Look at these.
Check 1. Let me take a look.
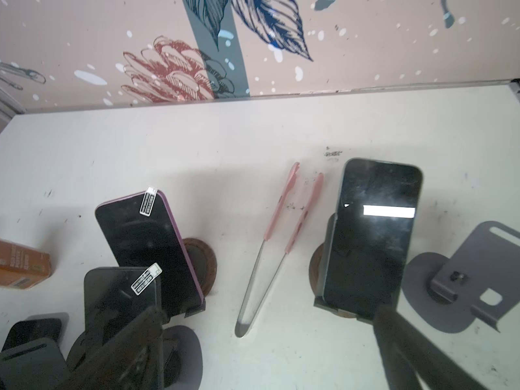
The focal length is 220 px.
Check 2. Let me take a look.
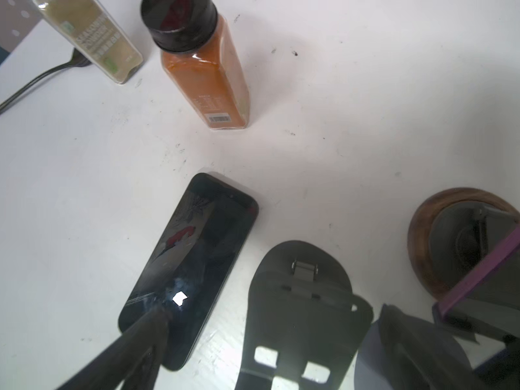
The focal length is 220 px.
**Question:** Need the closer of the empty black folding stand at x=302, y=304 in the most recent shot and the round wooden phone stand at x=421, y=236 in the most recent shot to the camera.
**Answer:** The empty black folding stand

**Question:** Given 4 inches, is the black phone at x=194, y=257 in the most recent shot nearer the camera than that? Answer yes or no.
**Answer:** No

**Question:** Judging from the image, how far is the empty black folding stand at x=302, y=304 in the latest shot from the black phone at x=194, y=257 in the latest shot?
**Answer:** 4.9 inches

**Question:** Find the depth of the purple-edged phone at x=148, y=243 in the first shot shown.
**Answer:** 9.6 inches

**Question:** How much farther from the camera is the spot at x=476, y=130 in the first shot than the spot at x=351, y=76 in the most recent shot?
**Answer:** 5.5 inches

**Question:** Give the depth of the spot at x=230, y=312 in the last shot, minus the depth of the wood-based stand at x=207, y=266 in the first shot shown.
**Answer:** -4.9 inches

